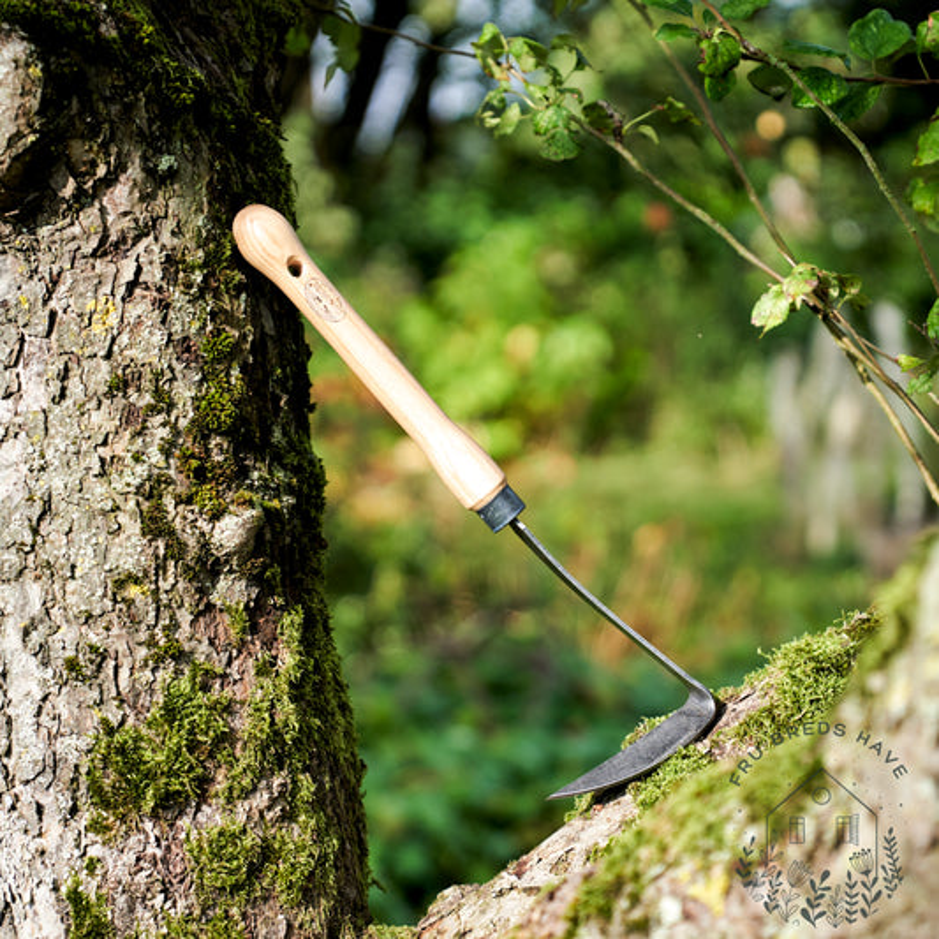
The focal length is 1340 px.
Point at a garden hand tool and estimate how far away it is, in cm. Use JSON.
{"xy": [457, 465], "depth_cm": 78.0}
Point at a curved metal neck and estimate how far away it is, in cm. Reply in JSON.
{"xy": [599, 605], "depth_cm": 79.8}
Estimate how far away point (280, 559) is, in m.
0.797
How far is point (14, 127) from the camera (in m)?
0.710
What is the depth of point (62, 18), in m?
0.713
